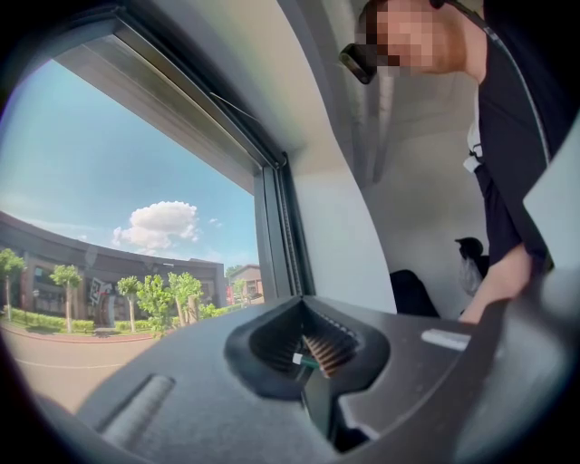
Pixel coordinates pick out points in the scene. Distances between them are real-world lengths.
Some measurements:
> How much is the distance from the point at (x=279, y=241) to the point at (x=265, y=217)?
0.130 m
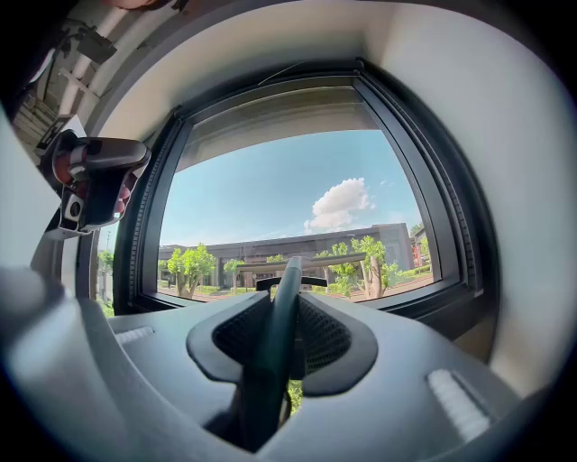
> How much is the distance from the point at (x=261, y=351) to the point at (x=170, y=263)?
0.477 m
